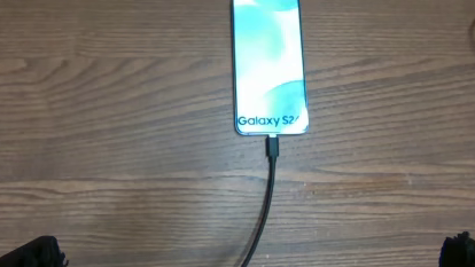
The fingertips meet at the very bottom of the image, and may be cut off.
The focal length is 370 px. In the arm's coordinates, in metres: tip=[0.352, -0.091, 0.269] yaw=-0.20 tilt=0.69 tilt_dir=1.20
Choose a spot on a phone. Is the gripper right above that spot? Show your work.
Phone: at (271, 101)
Where the gripper would land: (204, 223)
Gap right in the image ≈ 0.064 m
Gap up in the image ≈ 0.123 m
Image right, in the arm's axes = (cos(yaw), sin(yaw)) = (cos(-0.20), sin(-0.20)) = (0.980, -0.199)
Image up, in the arm's axes = (-sin(yaw), cos(yaw)) = (0.199, 0.980)
Move = gap right × image right + gap up × image up = 0.064 × (0.980, -0.199) + 0.123 × (0.199, 0.980) = (0.087, 0.108) m
Goal = tip + move = (0.352, -0.091) + (0.087, 0.108) = (0.439, 0.017) m
Length of the move = √(0.087² + 0.108²) = 0.139 m
Lined up (within 0.02 m)? 0.139 ≥ 0.02, so no
